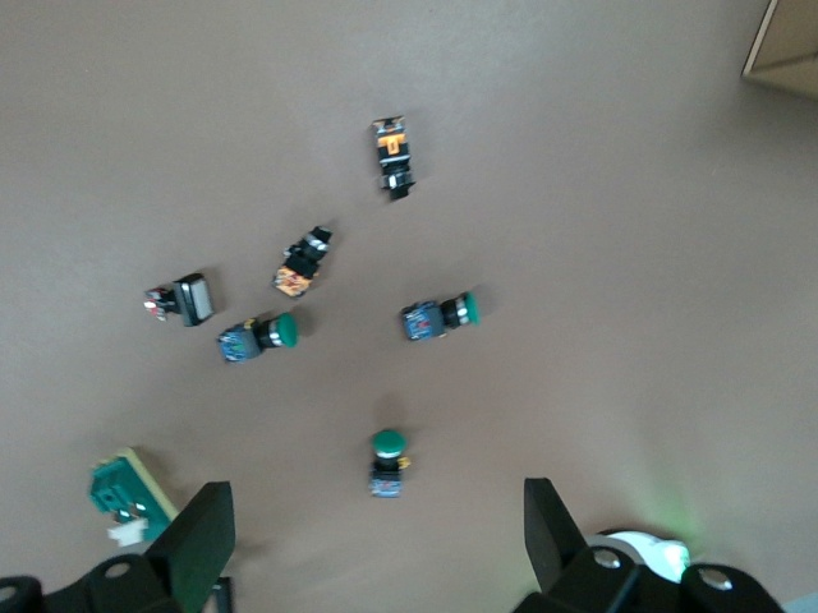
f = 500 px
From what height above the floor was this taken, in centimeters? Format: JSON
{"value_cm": 52.4}
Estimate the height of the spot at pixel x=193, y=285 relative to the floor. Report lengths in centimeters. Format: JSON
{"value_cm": 2.5}
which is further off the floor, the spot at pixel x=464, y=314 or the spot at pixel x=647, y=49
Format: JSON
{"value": "spot at pixel x=464, y=314"}
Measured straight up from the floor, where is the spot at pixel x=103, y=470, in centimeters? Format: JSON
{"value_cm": 2.6}
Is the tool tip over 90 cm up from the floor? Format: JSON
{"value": false}
